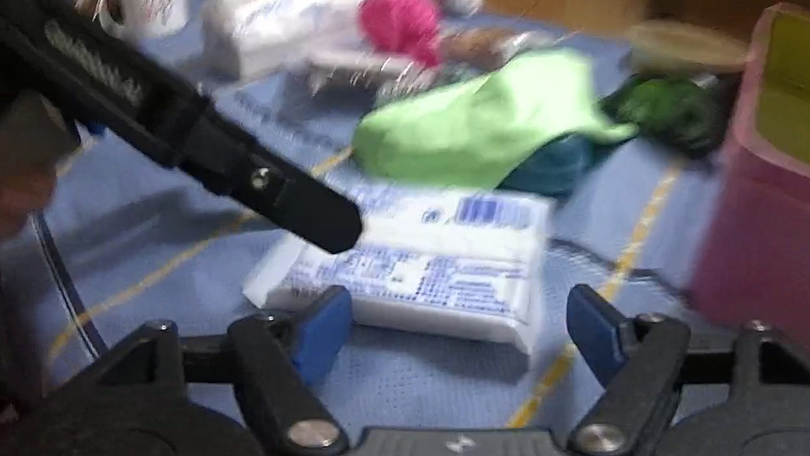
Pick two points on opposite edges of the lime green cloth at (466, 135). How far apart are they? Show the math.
Physical span ≈ 12.8 cm
Edge pixels: (366, 171), (592, 90)
Span in the image = sqrt((592 - 366)^2 + (171 - 90)^2) = 240 px
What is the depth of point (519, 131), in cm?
21.5
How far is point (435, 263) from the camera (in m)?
0.17
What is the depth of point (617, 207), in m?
0.23
